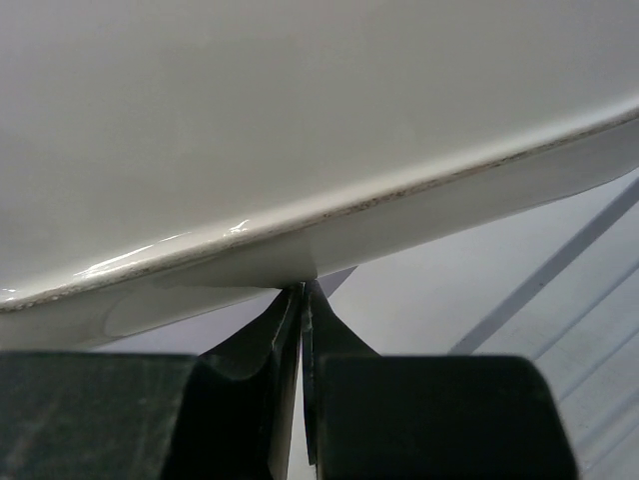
Tell me the distance between the surface at x=48, y=107 and the surface at x=548, y=40.
=> 5.0 in
Tell me the distance between the surface at x=147, y=289 and the surface at x=455, y=282.
=> 12.6 in
Tell me the distance between the surface at x=30, y=268 and the surface at x=242, y=212.
=> 2.3 in
Let me know the depth of the surface at x=48, y=107.
=> 3.8 in
